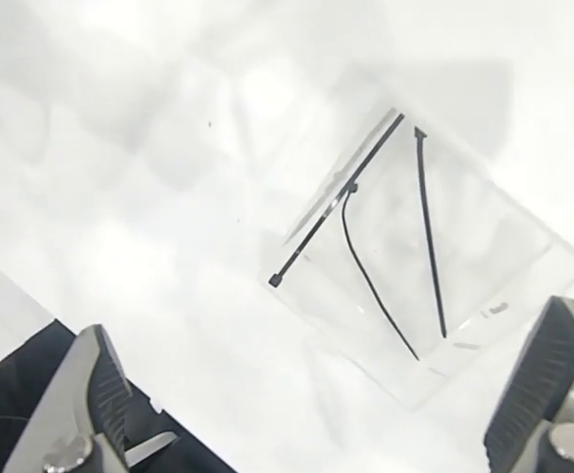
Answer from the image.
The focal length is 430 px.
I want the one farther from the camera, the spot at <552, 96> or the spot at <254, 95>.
The spot at <254, 95>
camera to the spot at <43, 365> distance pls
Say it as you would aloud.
Eighty-eight centimetres
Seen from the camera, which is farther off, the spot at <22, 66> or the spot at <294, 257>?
The spot at <22, 66>
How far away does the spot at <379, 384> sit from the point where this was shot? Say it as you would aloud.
Twenty-two centimetres
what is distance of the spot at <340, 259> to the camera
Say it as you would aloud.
Twenty-one centimetres
